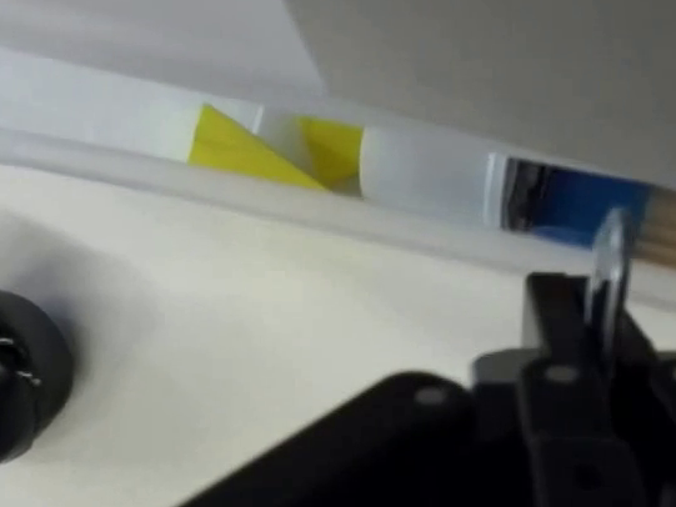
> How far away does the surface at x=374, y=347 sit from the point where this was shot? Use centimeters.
About 29.2 cm from the camera.
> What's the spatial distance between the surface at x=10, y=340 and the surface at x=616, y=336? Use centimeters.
About 19.3 cm, straight-line.
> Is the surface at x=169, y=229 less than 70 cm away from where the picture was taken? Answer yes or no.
yes
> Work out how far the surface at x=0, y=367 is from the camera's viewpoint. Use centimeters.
27.1 cm or so.
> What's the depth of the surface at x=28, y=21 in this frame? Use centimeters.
Its depth is about 20.0 cm.
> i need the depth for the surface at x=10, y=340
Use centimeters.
The camera is 27.3 cm from the surface at x=10, y=340.
